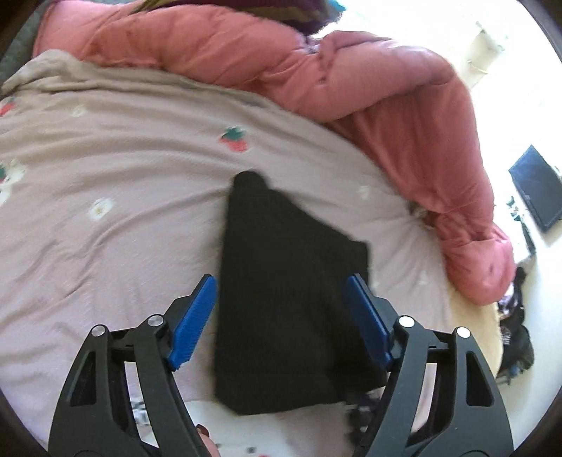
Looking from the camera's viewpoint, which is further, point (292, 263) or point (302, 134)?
point (302, 134)

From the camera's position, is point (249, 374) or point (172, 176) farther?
point (172, 176)

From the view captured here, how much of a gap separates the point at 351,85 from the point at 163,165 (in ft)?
1.223

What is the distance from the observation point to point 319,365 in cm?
15.9

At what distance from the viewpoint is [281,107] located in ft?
1.325

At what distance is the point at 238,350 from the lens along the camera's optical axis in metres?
0.157

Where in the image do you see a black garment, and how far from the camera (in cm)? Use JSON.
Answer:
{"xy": [291, 299], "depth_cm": 18.7}

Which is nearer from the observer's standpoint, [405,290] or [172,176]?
[172,176]

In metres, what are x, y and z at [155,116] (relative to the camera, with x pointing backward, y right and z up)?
(-0.284, -0.207, 0.180)

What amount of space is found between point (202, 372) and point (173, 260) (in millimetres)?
116

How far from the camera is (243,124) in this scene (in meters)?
0.369

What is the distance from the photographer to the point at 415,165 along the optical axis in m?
0.445

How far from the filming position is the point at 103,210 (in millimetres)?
187

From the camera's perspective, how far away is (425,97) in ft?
1.058

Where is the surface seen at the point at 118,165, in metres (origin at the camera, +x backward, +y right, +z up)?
(-0.212, -0.207, 0.075)

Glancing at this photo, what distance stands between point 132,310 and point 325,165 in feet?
1.329

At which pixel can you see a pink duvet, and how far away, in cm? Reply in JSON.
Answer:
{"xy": [386, 88], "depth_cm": 34.0}

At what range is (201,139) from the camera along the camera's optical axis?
302mm

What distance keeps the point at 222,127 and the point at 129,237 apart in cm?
24.3
